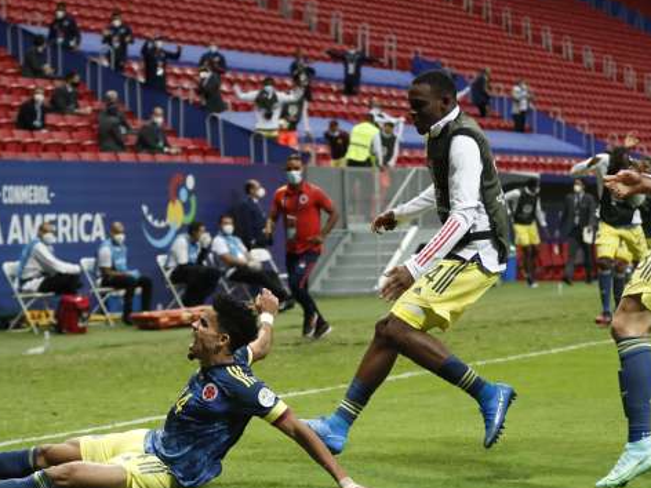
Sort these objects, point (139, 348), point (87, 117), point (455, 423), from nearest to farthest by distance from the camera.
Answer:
1. point (455, 423)
2. point (139, 348)
3. point (87, 117)

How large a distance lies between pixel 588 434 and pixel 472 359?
5.21 m

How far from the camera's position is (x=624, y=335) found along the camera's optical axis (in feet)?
21.7

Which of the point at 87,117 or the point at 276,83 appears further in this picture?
the point at 276,83

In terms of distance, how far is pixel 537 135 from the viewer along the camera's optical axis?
38.7 meters

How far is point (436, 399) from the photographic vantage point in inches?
423

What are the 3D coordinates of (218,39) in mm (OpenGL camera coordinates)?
(-2560, 4905, -33295)

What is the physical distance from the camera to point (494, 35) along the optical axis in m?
45.4

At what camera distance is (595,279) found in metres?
30.1

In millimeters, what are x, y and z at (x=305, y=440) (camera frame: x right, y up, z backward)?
(-93, -916, -6494)

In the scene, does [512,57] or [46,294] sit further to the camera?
[512,57]

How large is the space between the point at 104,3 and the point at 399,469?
25659 mm

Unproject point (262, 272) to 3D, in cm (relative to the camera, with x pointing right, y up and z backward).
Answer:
(-92, -42, -2050)

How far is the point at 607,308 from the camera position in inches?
682

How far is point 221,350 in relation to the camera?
674 centimetres

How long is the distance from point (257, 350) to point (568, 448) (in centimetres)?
204

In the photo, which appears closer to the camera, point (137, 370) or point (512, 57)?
point (137, 370)

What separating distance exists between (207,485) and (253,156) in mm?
18847

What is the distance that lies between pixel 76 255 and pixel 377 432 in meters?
12.5

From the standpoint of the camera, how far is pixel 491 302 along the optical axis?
892 inches

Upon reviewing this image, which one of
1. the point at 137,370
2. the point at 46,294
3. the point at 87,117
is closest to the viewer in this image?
the point at 137,370

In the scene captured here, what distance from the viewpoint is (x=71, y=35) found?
26.7 metres

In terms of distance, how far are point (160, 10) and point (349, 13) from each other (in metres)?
8.39
